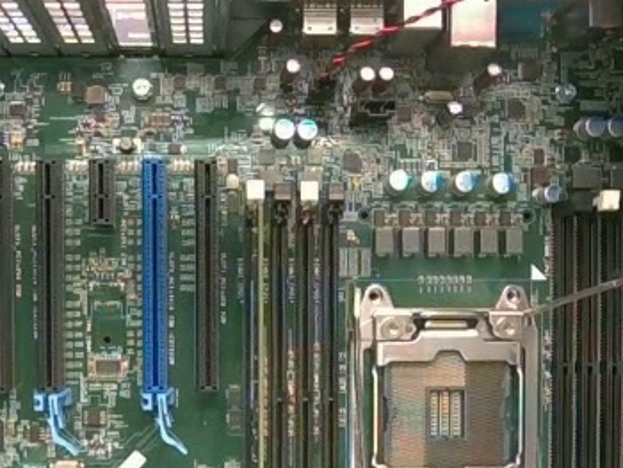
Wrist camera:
[request] Distance, the point at [13, 299] to the motherboard located at [194, 98]? Use inches. A rough figure will do.
[reply] The segment joining the point at [13, 299] and the motherboard located at [194, 98] has a length of 4 in.
[request] So how far away from us is the motherboard located at [194, 98] in this picture? Use inches. A rough figure will do.
[reply] In camera coordinates, the motherboard located at [194, 98] has a depth of 11 in.
[request] Roughly how far is the point at [232, 111] from the point at [598, 153] in the actual scene? Use inches. A rough figure will do.
[reply] The actual distance between the point at [232, 111] and the point at [598, 153] is close to 6 in.
[request] Estimate the camera's range to the point at [453, 118]. Use inches. A rough figure will do.
[reply] From where the picture was taken, the point at [453, 118] is about 12 in away.
